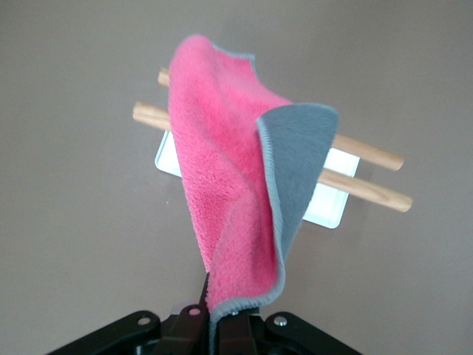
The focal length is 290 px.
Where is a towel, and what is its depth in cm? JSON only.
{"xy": [236, 192], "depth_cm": 15.0}
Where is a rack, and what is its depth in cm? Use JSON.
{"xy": [329, 207], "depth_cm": 35.7}
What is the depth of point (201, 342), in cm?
10.2
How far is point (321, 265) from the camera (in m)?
0.355
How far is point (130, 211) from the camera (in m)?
0.338
